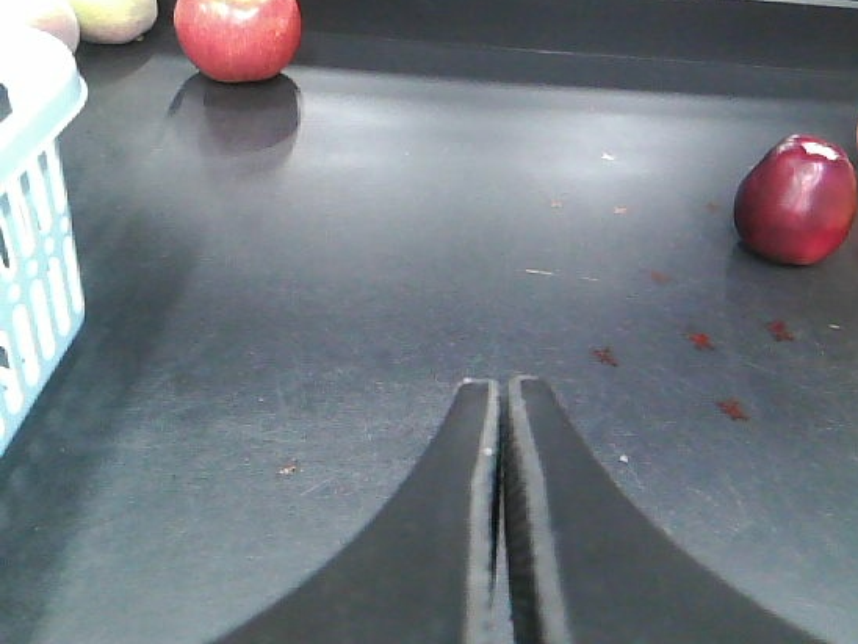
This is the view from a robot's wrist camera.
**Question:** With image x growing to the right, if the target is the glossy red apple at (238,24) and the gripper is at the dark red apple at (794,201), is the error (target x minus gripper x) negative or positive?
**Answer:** Negative.

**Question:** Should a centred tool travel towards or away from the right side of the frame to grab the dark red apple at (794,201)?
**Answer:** Towards.

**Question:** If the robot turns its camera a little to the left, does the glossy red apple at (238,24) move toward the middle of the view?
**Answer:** Yes.

